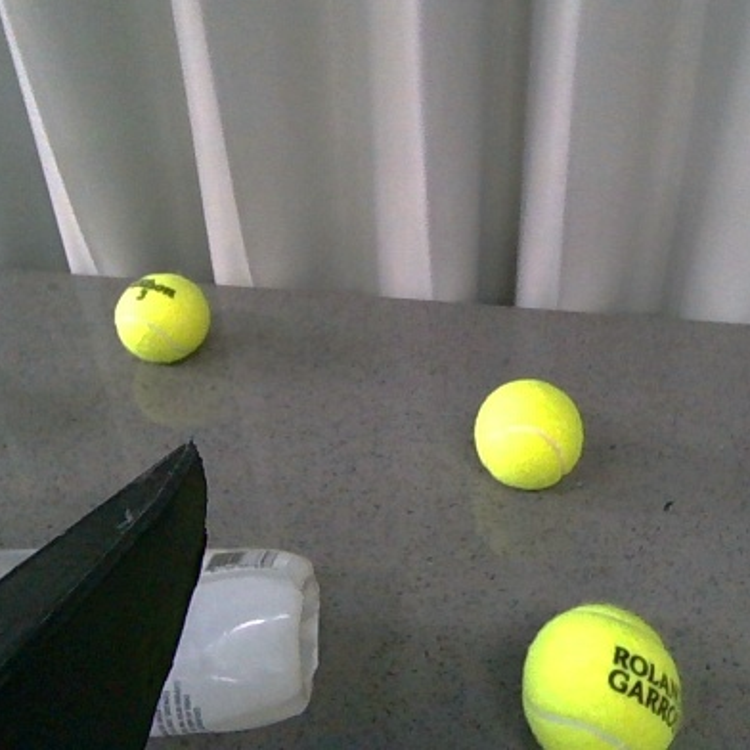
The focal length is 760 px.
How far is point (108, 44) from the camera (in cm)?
61.6
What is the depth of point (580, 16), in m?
0.532
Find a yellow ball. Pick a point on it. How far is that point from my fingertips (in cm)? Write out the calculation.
Where the fingertips would meet: pixel (508, 471), depth ≈ 10.0 cm
Yellow ball: pixel (603, 683), depth ≈ 30.1 cm
Ahead = object depth − fingertip depth = 30.1 − 10.0 = 20.1 cm
Right of the fingertips ≈ 5.4 cm
Down from the fingertips ≈ 13.0 cm
Straight-line distance = √(ahead² + right² + down²) = √(20.1² + 5.4² + 13.0²) = 24.5 cm
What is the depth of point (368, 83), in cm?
59.8
